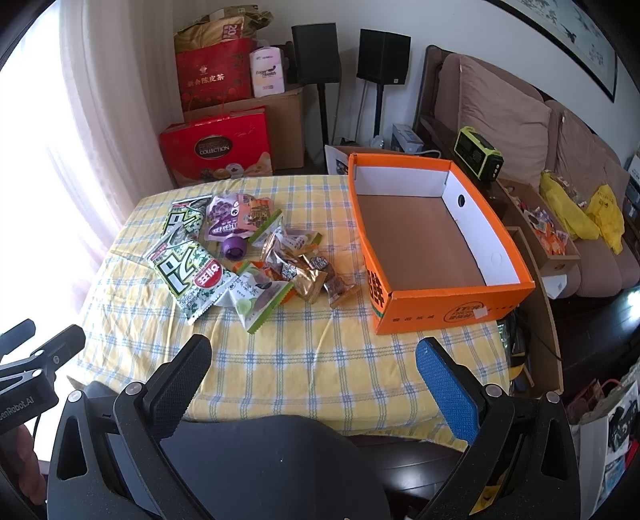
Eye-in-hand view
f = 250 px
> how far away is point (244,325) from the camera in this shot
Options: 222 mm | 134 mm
222 mm
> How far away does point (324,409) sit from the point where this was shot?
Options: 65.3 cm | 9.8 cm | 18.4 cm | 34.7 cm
18.4 cm
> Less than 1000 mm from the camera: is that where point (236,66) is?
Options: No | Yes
Yes
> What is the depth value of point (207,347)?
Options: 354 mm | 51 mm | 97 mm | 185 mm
97 mm
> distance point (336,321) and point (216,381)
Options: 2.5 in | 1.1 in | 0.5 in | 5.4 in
5.4 in
